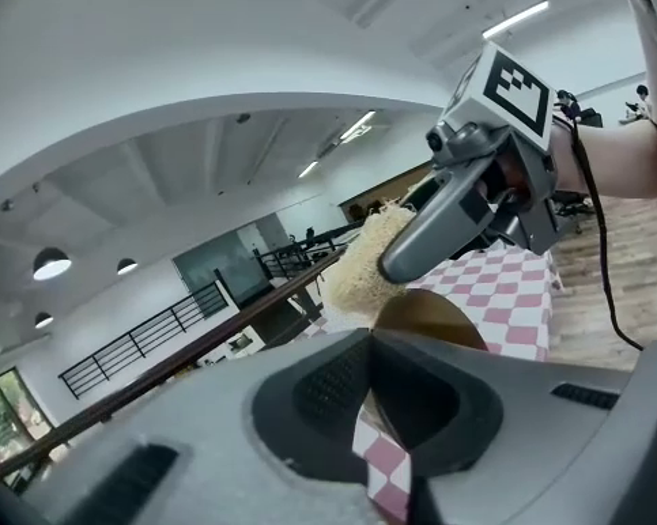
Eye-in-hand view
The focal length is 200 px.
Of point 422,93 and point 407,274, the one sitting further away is point 422,93.
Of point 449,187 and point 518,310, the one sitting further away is point 518,310.
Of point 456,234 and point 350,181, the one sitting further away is point 350,181.
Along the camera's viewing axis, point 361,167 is 5.890m out.
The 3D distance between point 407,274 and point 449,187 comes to 0.063m.
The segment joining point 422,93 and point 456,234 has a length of 3.600m.
